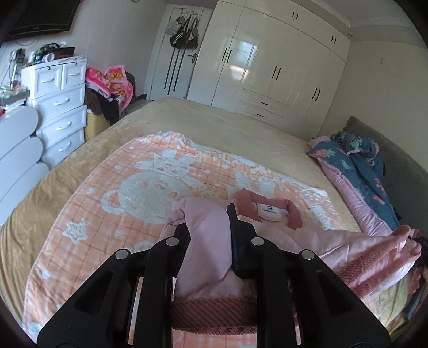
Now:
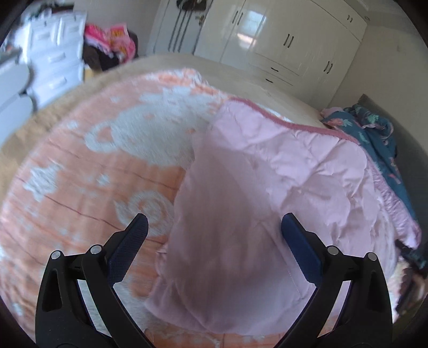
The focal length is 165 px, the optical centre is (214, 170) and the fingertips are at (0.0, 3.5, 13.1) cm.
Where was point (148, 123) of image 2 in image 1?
[143, 190]
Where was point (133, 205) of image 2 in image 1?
[136, 249]
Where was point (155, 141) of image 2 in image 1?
[148, 205]
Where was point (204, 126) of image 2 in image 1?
[184, 188]
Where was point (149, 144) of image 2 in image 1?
[144, 208]
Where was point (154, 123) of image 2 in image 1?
[147, 189]
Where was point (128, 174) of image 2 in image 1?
[132, 230]
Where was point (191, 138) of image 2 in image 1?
[173, 201]
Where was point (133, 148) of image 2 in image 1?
[134, 211]
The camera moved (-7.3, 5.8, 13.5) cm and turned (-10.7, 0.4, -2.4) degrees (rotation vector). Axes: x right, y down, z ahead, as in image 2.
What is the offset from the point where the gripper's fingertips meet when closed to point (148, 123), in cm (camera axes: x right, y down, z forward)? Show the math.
Match in image 1: (143, 190)
Lens distortion: too large to triangulate
Estimated depth ≈ 29.4 cm
Right of the camera ≈ -12.9 cm
Down from the camera ≈ -9.3 cm
Offset = (right, down, depth) - fingertips = (-12.9, -9.3, 29.4) - (0.0, 3.5, 13.1) = (-12.9, -12.8, 16.3) cm
Between the fingers? no
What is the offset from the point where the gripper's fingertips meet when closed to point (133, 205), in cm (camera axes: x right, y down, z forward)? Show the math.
Match in image 1: (136, 249)
Lens distortion: too large to triangulate
Estimated depth ≈ 17.9 cm
Right of the camera ≈ -9.8 cm
Down from the camera ≈ 4.3 cm
Offset = (right, down, depth) - fingertips = (-9.8, 4.3, 17.9) - (0.0, 3.5, 13.1) = (-9.8, 0.8, 4.8) cm
Between the fingers? no
